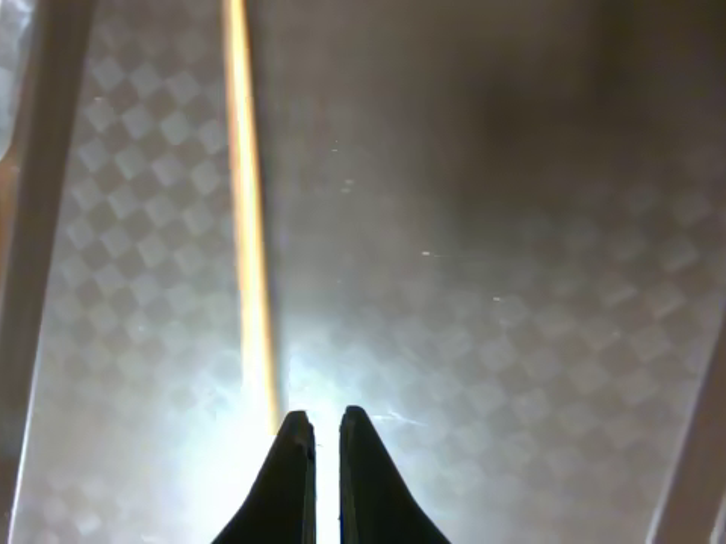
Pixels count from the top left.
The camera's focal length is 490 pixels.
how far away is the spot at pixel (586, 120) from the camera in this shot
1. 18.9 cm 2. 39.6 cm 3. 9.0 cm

1

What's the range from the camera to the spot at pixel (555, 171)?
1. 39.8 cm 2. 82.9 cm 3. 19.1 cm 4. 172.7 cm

3

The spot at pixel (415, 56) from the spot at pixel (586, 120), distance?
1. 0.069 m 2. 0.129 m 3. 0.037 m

1

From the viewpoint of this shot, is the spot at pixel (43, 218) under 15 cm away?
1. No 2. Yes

1

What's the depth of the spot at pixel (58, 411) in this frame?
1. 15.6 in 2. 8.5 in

2

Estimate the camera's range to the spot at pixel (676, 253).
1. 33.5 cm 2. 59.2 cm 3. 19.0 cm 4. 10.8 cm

3

